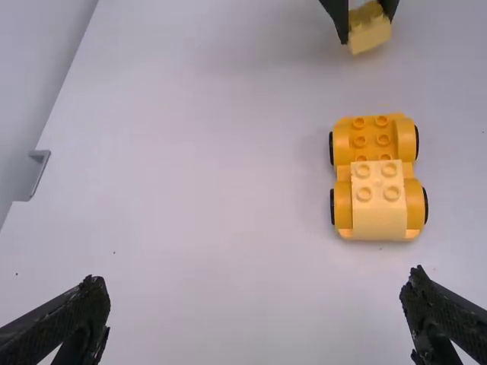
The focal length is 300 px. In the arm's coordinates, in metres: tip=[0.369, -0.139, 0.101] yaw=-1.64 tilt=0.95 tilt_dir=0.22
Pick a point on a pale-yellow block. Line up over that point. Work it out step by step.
Pale-yellow block: pixel (379, 208)
Spot straight below the gripper: (320, 309)
Offset right in the image ≈ 0.047 m
Offset up in the image ≈ 0.056 m
Image right, in the arm's axes = (cos(yaw), sin(yaw)) = (cos(-1.64), sin(-1.64)) = (-0.069, -0.998)
Image up, in the arm's axes = (-sin(yaw), cos(yaw)) = (0.998, -0.069)
Move = offset right · image right + offset up · image up = 0.047 · (-0.069, -0.998) + 0.056 · (0.998, -0.069) = (0.053, -0.051) m
Target = tip + move = (0.369, -0.139) + (0.053, -0.051) = (0.422, -0.190) m
Length of the move = √(0.053² + (-0.051)²) = 0.074 m
Lined up already (within 0.02 m)? 0.074 ≥ 0.02, so no
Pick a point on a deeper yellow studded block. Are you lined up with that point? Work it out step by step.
Deeper yellow studded block: pixel (369, 23)
Spot straight below the gripper: (320, 309)
Offset right in the image ≈ 0.067 m
Offset up in the image ≈ 0.214 m
Image right, in the arm's axes = (cos(yaw), sin(yaw)) = (cos(-1.64), sin(-1.64)) = (-0.069, -0.998)
Image up, in the arm's axes = (-sin(yaw), cos(yaw)) = (0.998, -0.069)
Move = offset right · image right + offset up · image up = 0.067 · (-0.069, -0.998) + 0.214 · (0.998, -0.069) = (0.209, -0.082) m
Target = tip + move = (0.369, -0.139) + (0.209, -0.082) = (0.578, -0.221) m
Length of the move = √(0.209² + (-0.082)²) = 0.225 m
Lined up (within 0.02 m)? 0.225 ≥ 0.02, so no
